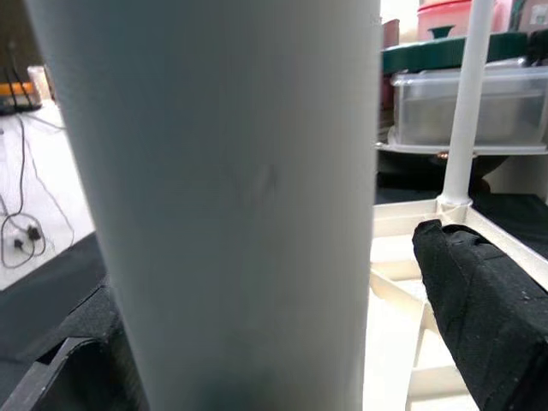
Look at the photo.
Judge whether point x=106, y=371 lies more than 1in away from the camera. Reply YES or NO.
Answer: YES
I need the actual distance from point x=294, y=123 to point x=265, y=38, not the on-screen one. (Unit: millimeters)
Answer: 10mm
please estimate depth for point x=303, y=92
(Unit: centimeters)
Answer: 4.2cm
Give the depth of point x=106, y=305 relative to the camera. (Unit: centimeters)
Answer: 6.7cm
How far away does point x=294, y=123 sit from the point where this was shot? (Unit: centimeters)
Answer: 4.3cm
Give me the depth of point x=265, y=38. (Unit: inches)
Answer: 1.5in
